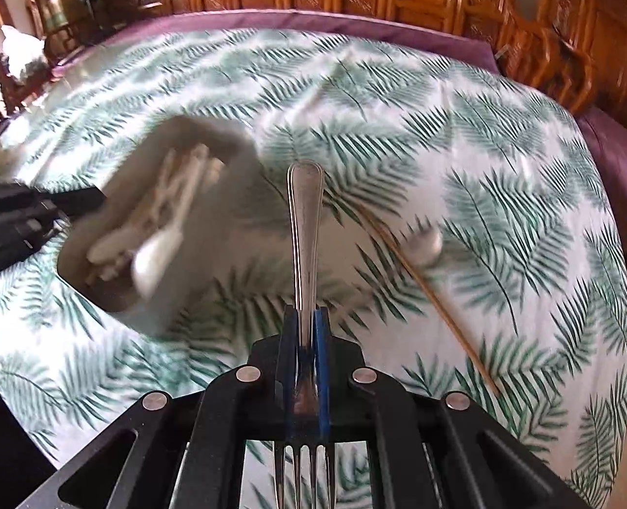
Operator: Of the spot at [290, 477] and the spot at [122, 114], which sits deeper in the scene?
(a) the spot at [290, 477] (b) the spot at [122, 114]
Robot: b
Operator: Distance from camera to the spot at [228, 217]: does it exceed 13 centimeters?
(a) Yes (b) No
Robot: a
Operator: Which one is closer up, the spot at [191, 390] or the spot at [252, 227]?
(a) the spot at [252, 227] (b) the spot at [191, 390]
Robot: b
